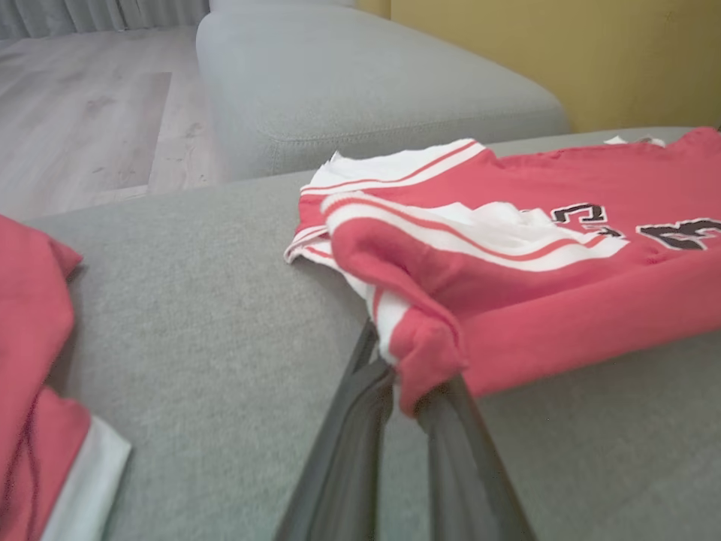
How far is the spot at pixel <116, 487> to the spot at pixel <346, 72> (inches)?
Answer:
Approximately 24.0 in.
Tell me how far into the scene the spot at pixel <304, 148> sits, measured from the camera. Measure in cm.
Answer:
48.5 cm or so.
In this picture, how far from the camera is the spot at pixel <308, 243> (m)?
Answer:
Its depth is about 0.212 m.
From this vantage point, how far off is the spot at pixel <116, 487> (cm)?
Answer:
Roughly 12.9 cm.
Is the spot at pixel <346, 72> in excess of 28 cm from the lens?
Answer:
Yep.
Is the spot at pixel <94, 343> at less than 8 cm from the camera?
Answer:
Nope.
